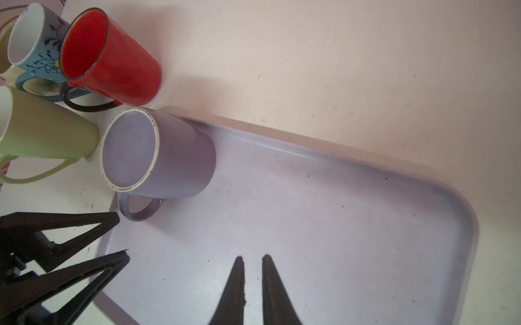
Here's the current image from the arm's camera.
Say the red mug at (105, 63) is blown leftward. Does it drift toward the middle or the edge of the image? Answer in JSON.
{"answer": "the edge"}
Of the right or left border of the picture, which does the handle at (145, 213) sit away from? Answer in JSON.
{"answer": "right"}
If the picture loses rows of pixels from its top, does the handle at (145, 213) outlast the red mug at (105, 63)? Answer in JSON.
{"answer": "yes"}
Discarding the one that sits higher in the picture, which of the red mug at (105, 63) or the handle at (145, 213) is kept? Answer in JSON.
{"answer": "the handle"}
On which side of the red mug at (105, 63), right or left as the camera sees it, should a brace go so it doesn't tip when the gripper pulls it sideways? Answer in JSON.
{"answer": "right"}
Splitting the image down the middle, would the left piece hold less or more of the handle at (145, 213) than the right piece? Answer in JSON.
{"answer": "more"}
